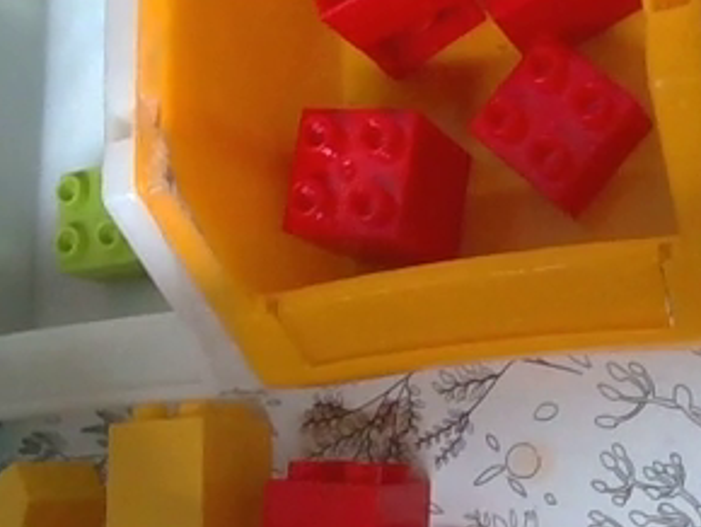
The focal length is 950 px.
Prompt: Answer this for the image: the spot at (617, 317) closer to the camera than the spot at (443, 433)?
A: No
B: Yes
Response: B: Yes

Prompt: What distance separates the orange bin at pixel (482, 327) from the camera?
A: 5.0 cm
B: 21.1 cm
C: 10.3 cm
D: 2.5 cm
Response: B: 21.1 cm

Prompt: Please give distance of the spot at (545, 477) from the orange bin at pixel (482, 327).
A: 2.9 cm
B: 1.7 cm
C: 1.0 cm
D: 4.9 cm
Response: D: 4.9 cm

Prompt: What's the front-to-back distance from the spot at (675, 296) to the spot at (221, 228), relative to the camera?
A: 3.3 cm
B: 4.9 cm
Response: A: 3.3 cm

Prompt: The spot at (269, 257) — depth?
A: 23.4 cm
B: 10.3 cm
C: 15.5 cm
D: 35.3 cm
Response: A: 23.4 cm

